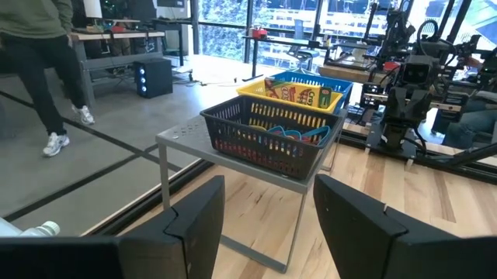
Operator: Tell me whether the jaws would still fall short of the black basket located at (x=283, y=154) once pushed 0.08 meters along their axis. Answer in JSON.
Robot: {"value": true}
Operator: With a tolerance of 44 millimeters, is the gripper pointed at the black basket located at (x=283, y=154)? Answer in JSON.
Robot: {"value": false}
